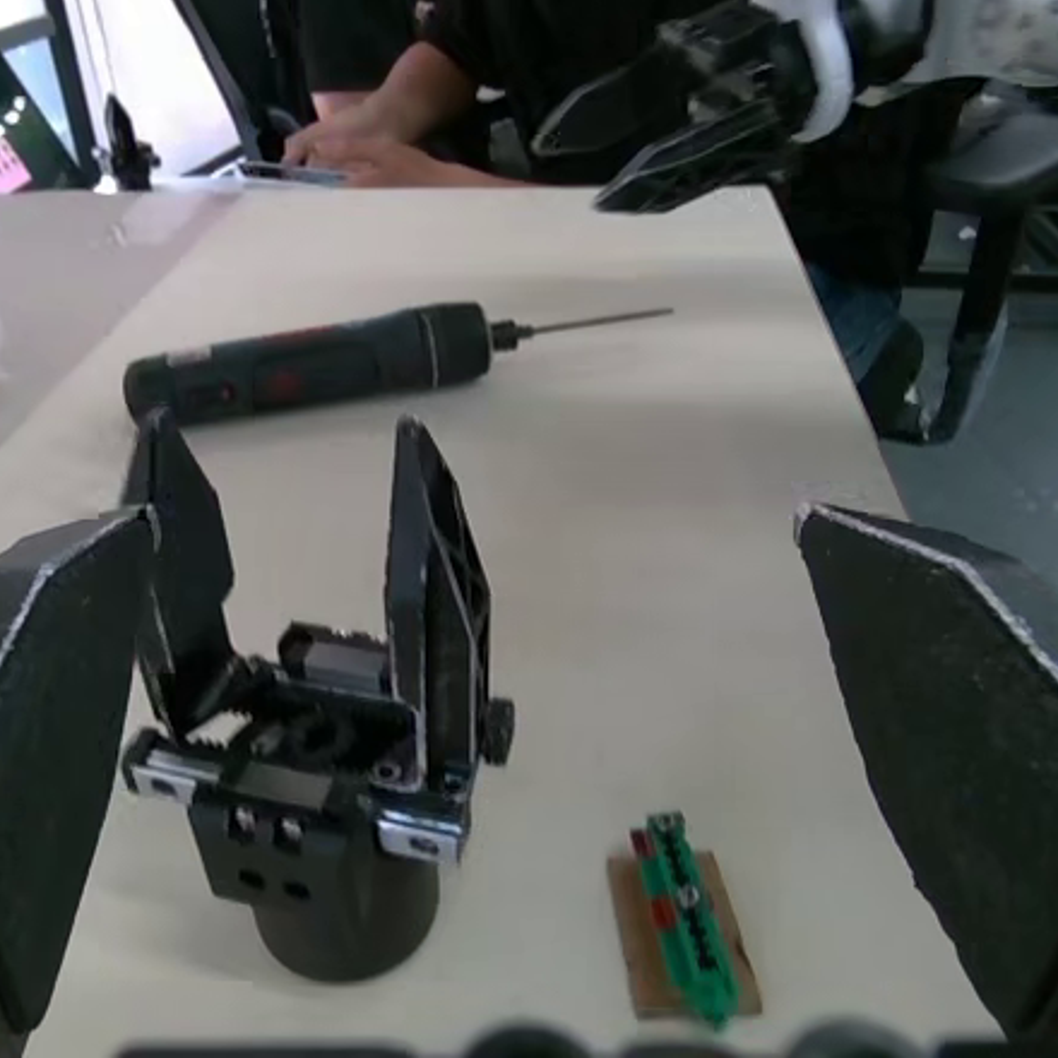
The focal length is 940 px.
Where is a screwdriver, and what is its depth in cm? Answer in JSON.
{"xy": [436, 347], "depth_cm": 42.9}
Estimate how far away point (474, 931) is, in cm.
22.4
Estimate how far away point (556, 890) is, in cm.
23.0
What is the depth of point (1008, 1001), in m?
0.069
